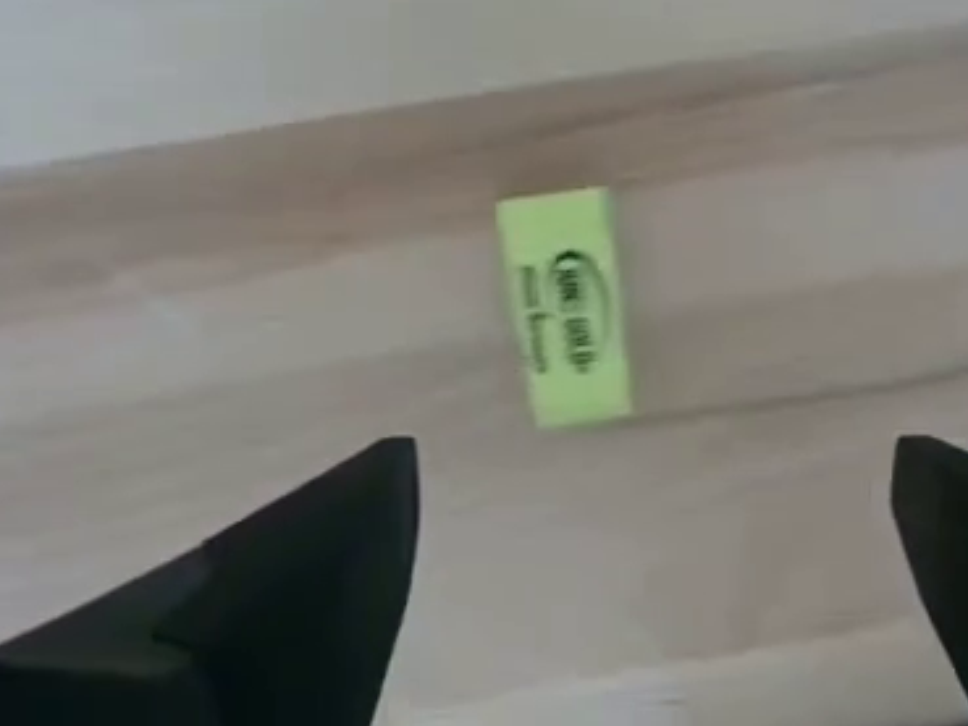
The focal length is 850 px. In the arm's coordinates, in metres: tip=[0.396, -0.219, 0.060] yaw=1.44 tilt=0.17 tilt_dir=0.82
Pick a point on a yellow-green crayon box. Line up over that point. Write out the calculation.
Yellow-green crayon box: pixel (557, 226)
Spot straight below the gripper: (598, 308)
Error right in the image ≈ -0.007 m
Error up in the image ≈ 0.015 m
Image right, in the arm's axes = (cos(yaw), sin(yaw)) = (cos(1.44), sin(1.44)) = (0.130, 0.991)
Image up, in the arm's axes = (-sin(yaw), cos(yaw)) = (-0.991, 0.130)
Move = error right × image right + error up × image up = -0.007 × (0.130, 0.991) + 0.015 × (-0.991, 0.130) = (-0.016, -0.005) m
Goal = tip + move = (0.396, -0.219) + (-0.016, -0.005) = (0.380, -0.224) m
Length of the move = √((-0.016)² + (-0.005)²) = 0.017 m
Lined up to begin with (within 0.02 m)? 0.017 < 0.02, so yes
